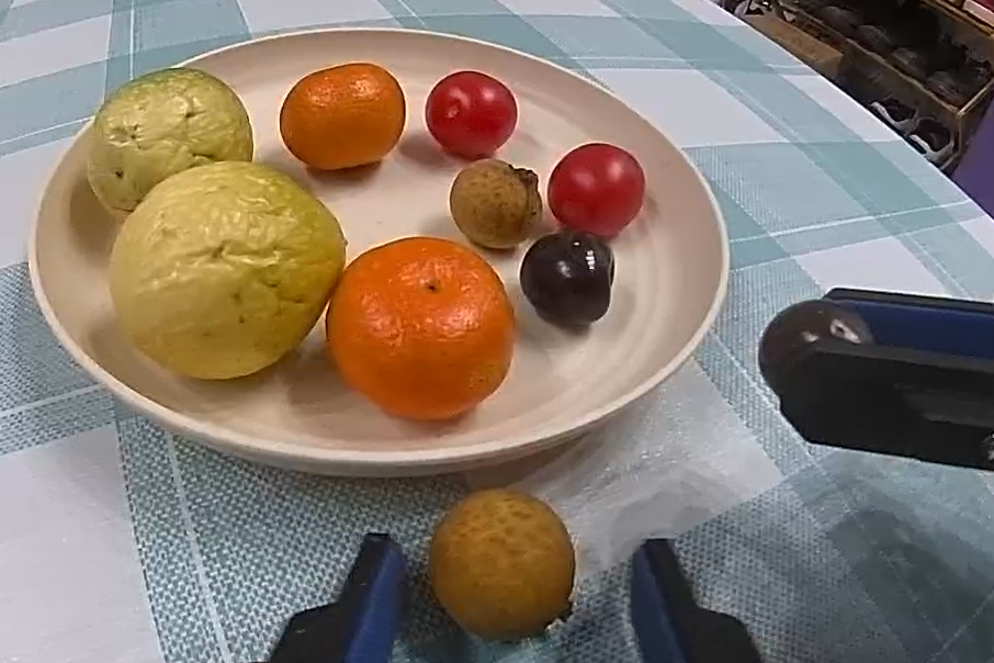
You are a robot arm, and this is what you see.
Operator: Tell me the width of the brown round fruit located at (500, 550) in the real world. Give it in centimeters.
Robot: Looks like 2.9 cm.
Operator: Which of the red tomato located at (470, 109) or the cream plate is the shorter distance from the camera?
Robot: The cream plate, by the look of it.
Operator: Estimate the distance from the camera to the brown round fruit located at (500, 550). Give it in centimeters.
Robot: Around 12.8 cm.
